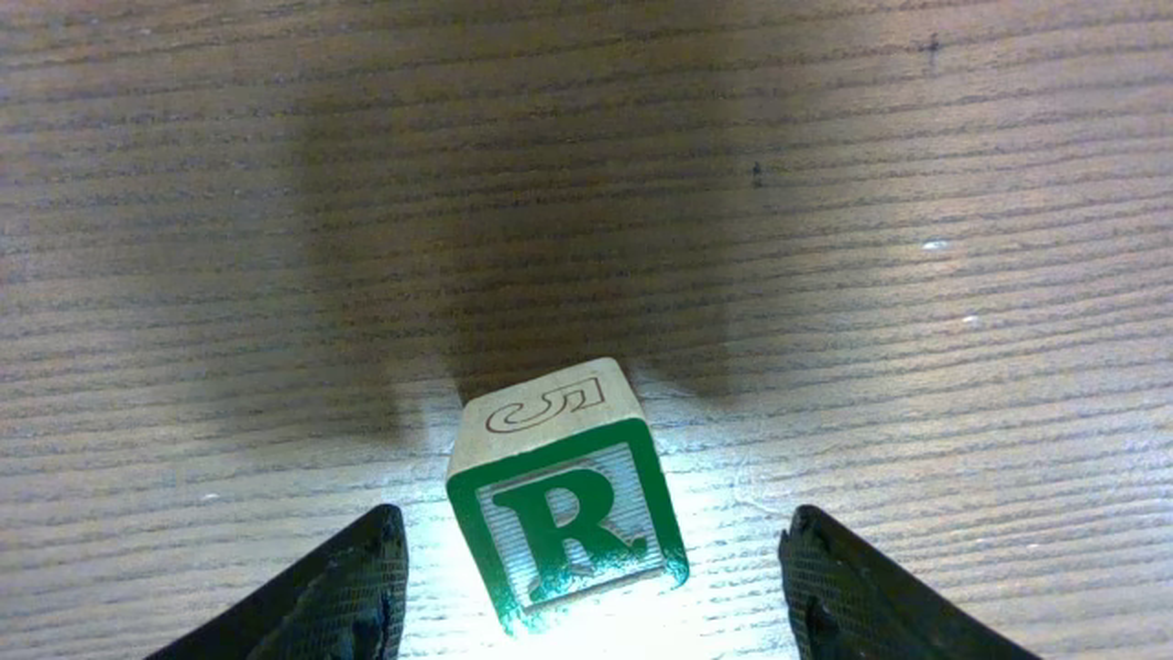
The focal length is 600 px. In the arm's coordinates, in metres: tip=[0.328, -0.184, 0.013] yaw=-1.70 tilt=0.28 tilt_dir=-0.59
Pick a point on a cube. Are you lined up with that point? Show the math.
Cube: at (559, 497)
Spot straight below the gripper: (585, 541)
Offset right in the image ≈ -0.005 m
Offset up in the image ≈ 0.013 m
Image right, in the arm's axes = (cos(yaw), sin(yaw)) = (cos(-1.70), sin(-1.70)) = (-0.129, -0.992)
Image up, in the arm's axes = (-sin(yaw), cos(yaw)) = (0.992, -0.129)
Move = offset right * image right + offset up * image up = -0.005 * (-0.129, -0.992) + 0.013 * (0.992, -0.129) = (0.014, 0.003) m
Target = tip + move = (0.328, -0.184) + (0.014, 0.003) = (0.342, -0.181) m
Length of the move = sqrt(0.014^2 + 0.003^2) = 0.014 m
Lined up (within 0.02 m)? 0.014 < 0.02, so yes
